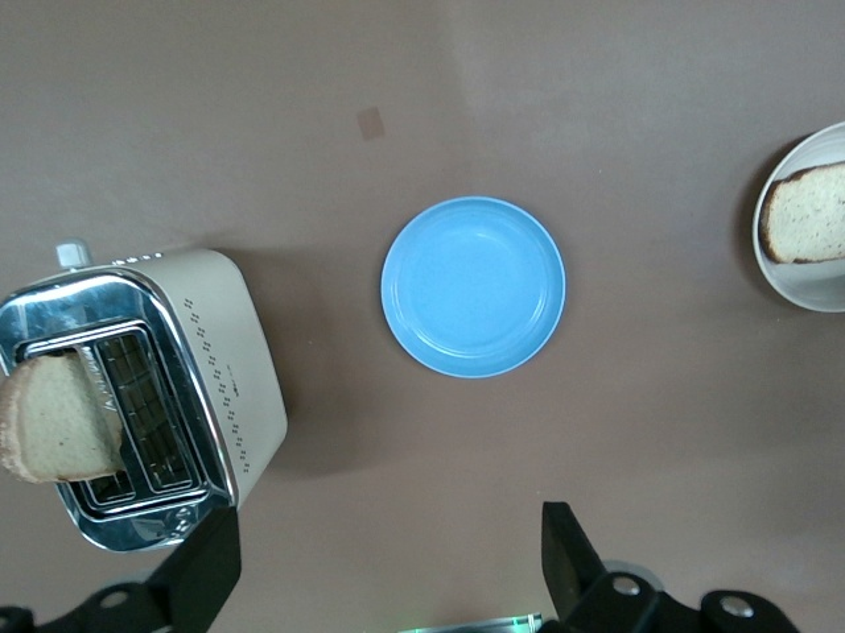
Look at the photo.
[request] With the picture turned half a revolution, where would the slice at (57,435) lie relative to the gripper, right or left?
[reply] right
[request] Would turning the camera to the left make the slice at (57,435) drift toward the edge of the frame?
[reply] no
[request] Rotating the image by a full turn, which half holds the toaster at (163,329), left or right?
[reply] left
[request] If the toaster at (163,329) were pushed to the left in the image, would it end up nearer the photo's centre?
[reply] no
